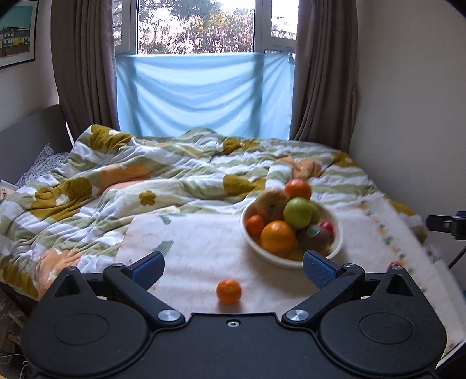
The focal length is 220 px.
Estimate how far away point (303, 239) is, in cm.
35.1
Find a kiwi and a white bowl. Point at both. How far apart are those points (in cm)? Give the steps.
Kiwi: at (271, 201), depth ≈ 38.9 cm
White bowl: at (326, 213), depth ≈ 41.8 cm
Difference across the image ≈ 12.5 cm
Depth difference = 41.8 - 38.9 = 2.9 cm
Distance = √(difference across the image² + depth difference²) = √(12.5² + 2.9²) = 12.8 cm
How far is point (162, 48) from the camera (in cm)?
117.3
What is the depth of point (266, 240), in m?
0.34
